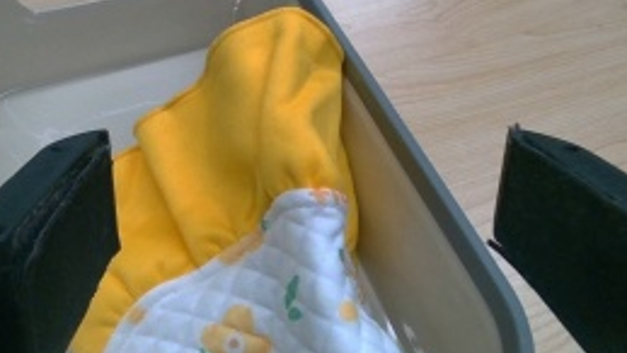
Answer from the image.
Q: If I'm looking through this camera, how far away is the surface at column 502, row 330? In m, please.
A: The camera is 0.176 m from the surface at column 502, row 330.
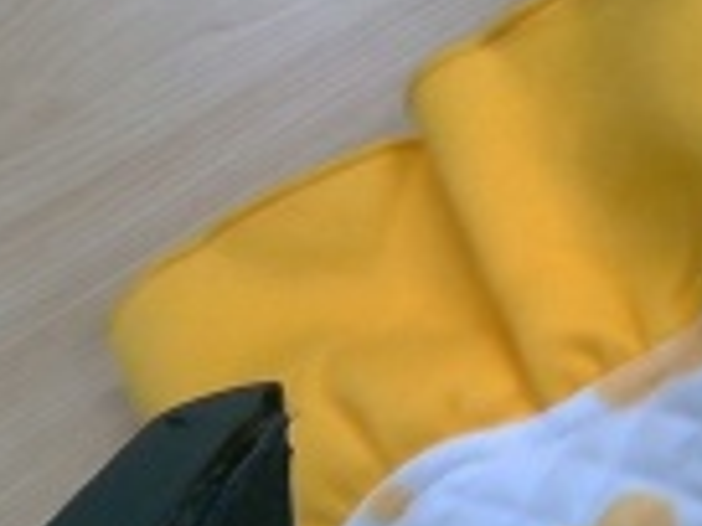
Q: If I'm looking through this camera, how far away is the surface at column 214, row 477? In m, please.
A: The camera is 0.087 m from the surface at column 214, row 477.
